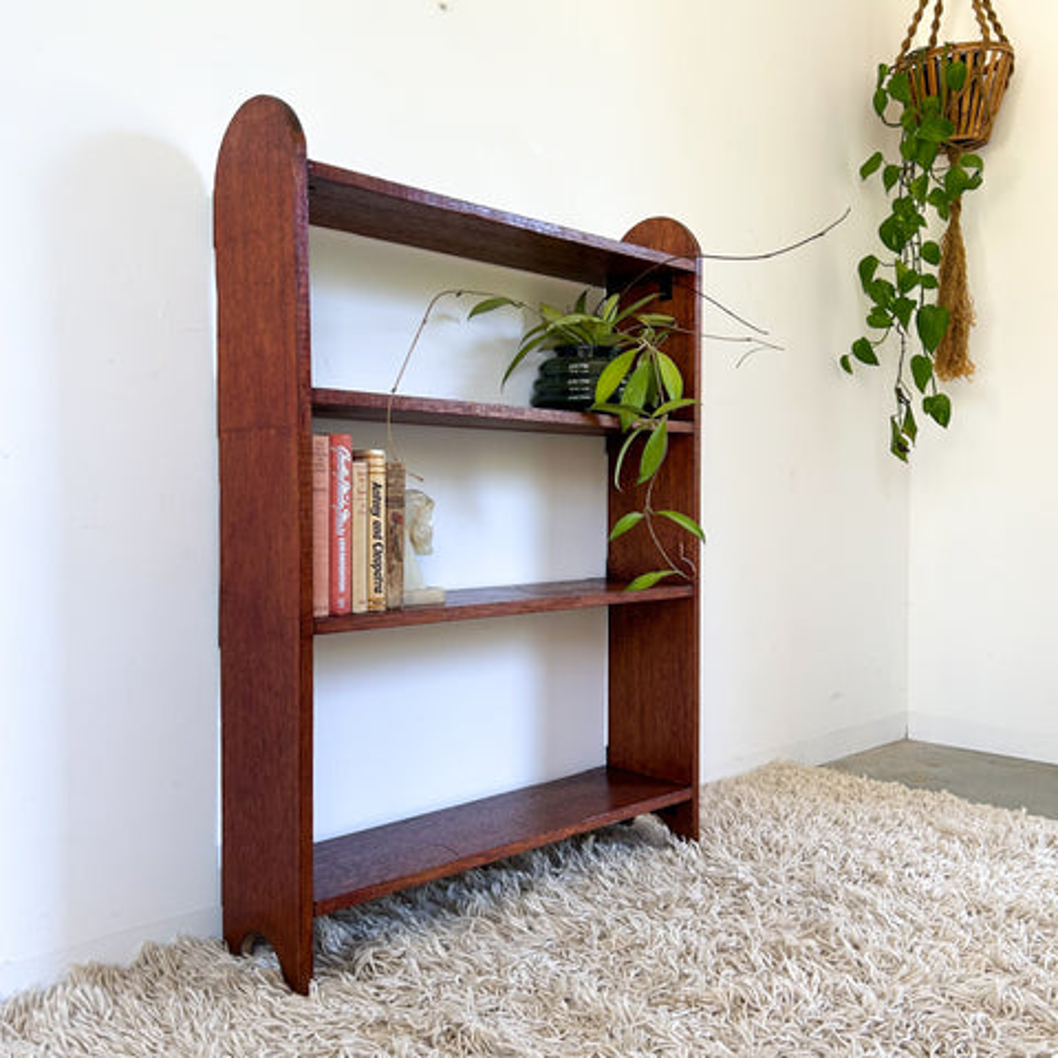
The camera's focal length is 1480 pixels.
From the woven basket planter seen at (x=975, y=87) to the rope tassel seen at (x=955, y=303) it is 0.37 meters.
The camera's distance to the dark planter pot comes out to 1.95 meters.
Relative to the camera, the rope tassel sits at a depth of 2.62 meters.
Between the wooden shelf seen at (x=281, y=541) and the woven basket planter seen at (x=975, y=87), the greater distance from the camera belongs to the woven basket planter.
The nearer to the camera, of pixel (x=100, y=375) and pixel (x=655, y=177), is pixel (x=100, y=375).
